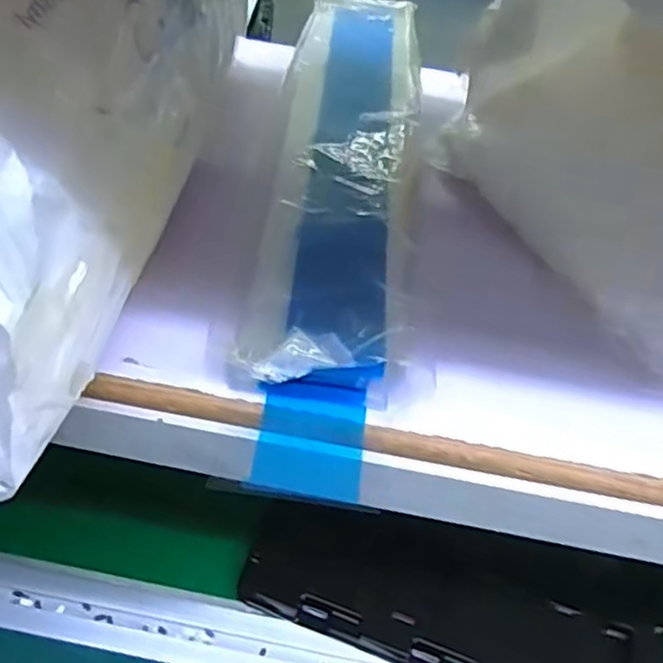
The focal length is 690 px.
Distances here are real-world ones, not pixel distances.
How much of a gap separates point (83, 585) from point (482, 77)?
0.409 metres

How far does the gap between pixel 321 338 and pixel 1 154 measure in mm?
136

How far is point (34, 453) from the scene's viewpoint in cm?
23.7

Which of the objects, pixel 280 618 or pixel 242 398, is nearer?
pixel 242 398

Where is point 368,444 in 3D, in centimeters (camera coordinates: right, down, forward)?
(1.5, 4.6, 28.0)

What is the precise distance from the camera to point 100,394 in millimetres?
287

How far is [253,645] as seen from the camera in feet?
1.449

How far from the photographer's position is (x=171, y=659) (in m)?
0.430

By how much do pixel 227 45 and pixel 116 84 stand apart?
0.387 ft

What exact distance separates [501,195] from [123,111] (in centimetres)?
20.4

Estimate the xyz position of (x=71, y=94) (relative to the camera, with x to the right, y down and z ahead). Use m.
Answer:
(-0.087, -0.080, 0.229)

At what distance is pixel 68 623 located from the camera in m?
0.437

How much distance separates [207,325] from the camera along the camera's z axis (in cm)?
29.0

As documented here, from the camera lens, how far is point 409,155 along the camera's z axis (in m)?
0.370

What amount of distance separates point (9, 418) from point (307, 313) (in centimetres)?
12.6

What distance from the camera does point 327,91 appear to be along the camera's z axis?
41.1 cm

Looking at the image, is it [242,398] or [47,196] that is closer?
[47,196]

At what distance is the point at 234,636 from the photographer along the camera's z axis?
1.456 ft

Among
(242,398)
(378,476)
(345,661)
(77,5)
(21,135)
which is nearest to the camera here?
(21,135)

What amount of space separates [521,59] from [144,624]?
0.410 meters

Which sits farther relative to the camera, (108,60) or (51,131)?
(108,60)

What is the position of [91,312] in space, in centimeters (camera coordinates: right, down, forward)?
(-8.7, -0.7, 24.9)

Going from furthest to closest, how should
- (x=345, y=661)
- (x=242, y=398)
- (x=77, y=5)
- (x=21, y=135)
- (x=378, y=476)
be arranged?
(x=345, y=661) → (x=378, y=476) → (x=242, y=398) → (x=77, y=5) → (x=21, y=135)
